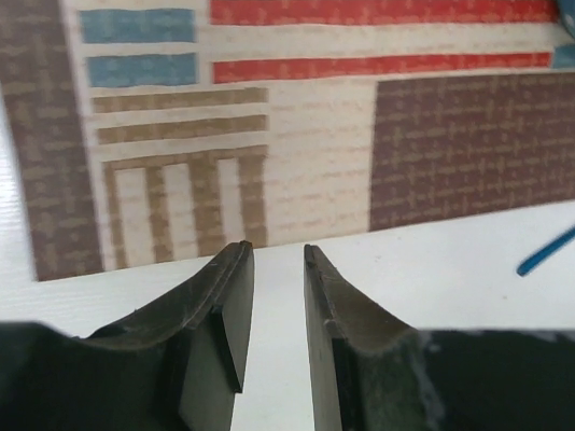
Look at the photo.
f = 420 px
what is distance between the point at [174, 183] and the point at [457, 162]
a) 405 mm
b) 164 mm
c) 258 mm
-> b
how much farther is the point at [167, 151] compared to the point at [4, 17]
a) 18 mm
b) 39 mm
-> b
Identify whichever of the point at [457, 162] and the point at [174, 183] lies farther from the camera.
a) the point at [174, 183]
b) the point at [457, 162]
-> b
